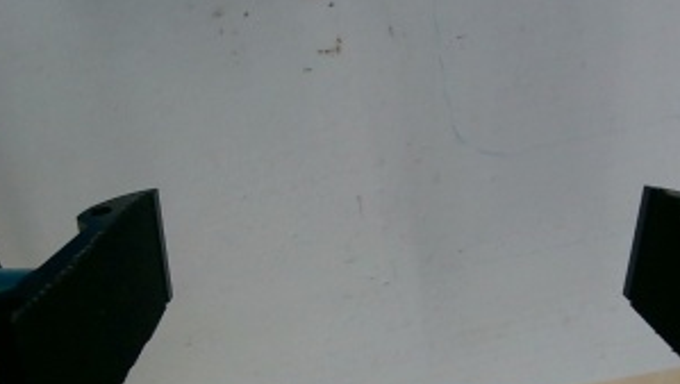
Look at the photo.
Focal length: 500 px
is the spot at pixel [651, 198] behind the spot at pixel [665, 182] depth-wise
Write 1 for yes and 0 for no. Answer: 0
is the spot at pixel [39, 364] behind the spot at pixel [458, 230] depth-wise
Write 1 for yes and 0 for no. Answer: 0
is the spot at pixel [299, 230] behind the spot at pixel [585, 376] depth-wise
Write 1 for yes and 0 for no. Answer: 0
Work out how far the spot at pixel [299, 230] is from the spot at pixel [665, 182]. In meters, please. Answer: 0.235 metres.
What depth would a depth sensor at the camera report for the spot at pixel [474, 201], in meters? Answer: 0.312 metres.
